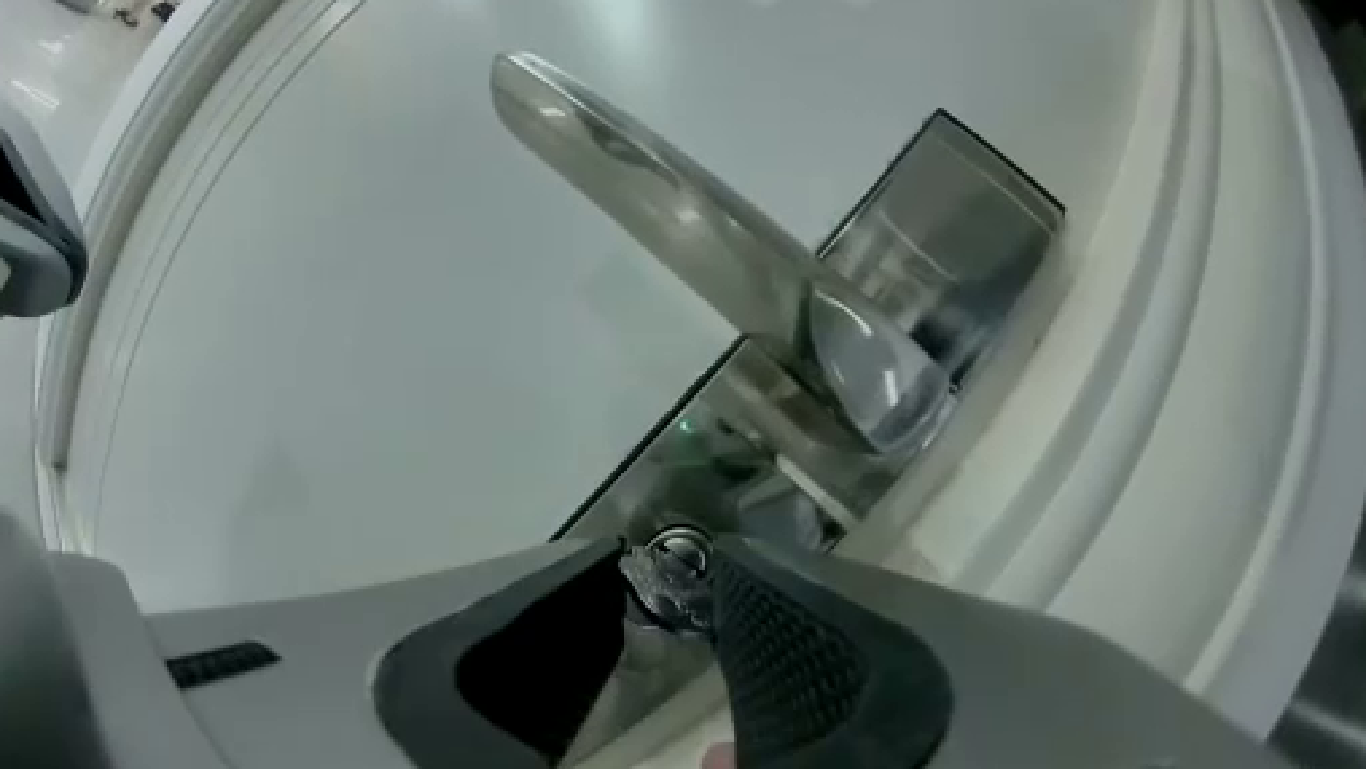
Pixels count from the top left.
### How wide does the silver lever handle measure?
2.0 centimeters

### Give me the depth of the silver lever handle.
6.9 centimeters

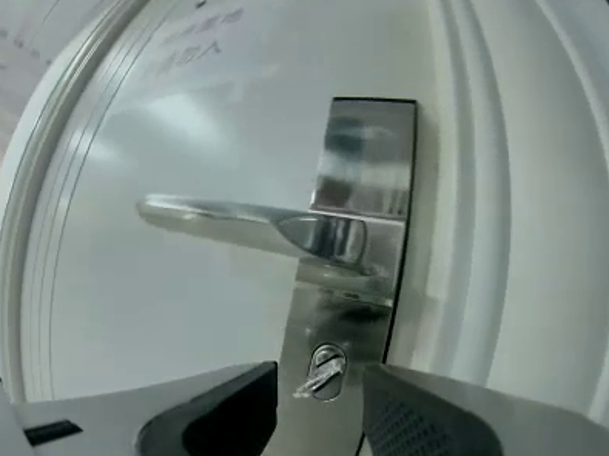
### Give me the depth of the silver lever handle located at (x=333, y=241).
9.4 centimeters

